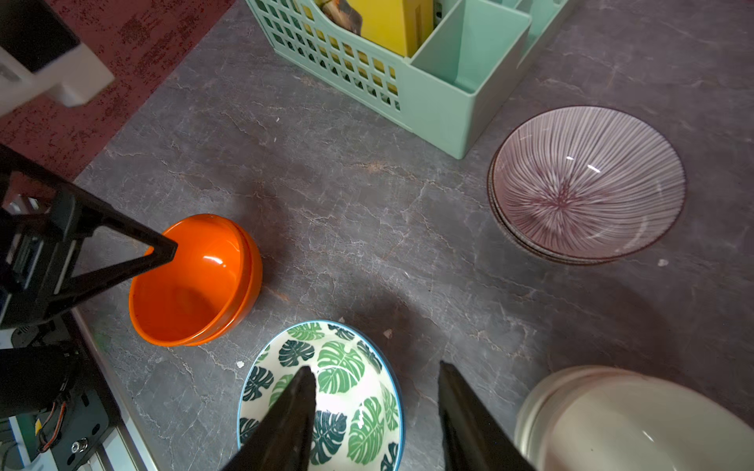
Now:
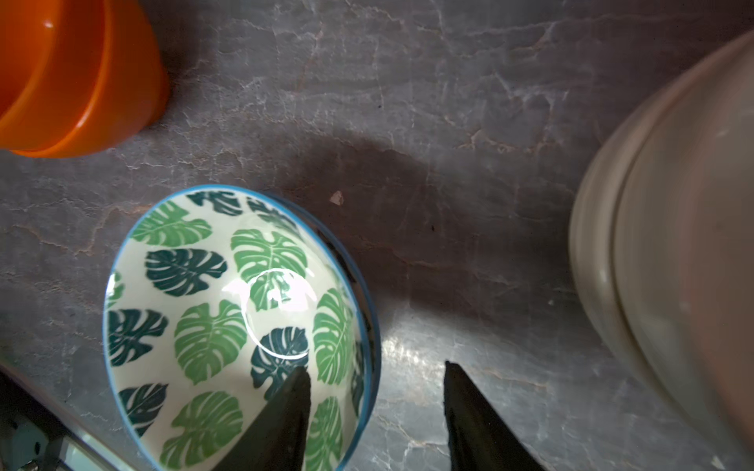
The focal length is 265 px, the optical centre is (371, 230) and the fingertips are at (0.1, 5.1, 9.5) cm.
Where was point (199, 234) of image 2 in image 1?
[315, 337]
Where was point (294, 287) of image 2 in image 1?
[349, 385]
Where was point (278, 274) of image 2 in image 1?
[341, 372]
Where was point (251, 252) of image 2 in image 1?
[331, 352]
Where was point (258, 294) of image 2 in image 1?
[324, 380]
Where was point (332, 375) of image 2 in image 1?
[359, 456]
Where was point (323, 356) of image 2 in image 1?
[354, 440]
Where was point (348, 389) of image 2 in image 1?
[376, 469]
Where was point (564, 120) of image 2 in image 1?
[532, 346]
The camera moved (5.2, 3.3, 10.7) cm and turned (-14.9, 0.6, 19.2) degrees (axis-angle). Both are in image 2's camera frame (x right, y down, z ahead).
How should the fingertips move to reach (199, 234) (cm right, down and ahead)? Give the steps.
In image 1: (315, 337)
Lens distortion: small
Without the rotation = (315, 337) rotated by (14.9, -0.6, -19.2) degrees = (341, 276)
Shift in x = 341 - 199 = 142 px
Pixels from centre = 341 - 371 = -30 px
Depth = (focal length * move right - pixels from centre * move ahead) / shift = (265 * 5.2 - (-30) * 10.7) / 142 = (1378 - (-321)) / 142 = 1699 / 142 = 12.0 cm
Right of the camera = (x - centre x) * depth / focal length = (199 - 371) * 12.0 / 265 = -7.8 cm
Down from the camera = (y - centre y) * depth / focal length = (234 - 230) * 12.0 / 265 = 0.2 cm
Offset = (right, down, depth) - fingertips = (-7.8, 0.2, 12.0) - (0.1, 5.1, 9.5) = (-7.9, -4.9, 2.5) cm
Between the fingers? no
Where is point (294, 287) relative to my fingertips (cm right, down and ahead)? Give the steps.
In image 1: (349, 385)
Lens distortion: small
Without the rotation = (349, 385) rotated by (14.9, -0.6, -19.2) degrees = (385, 303)
Shift in x = 385 - 294 = 91 px
Pixels from centre = 385 - 371 = 14 px
Depth = (focal length * move right - pixels from centre * move ahead) / shift = (265 * 5.2 - 14 * 10.7) / 91 = (1378 - 149.8) / 91 = 1228.2 / 91 = 13.5 cm
Right of the camera: about -3.9 cm
Down from the camera: about 2.7 cm
Offset = (right, down, depth) - fingertips = (-3.9, 2.7, 13.5) - (0.1, 5.1, 9.5) = (-4.0, -2.4, 4.0) cm
Between the fingers? no
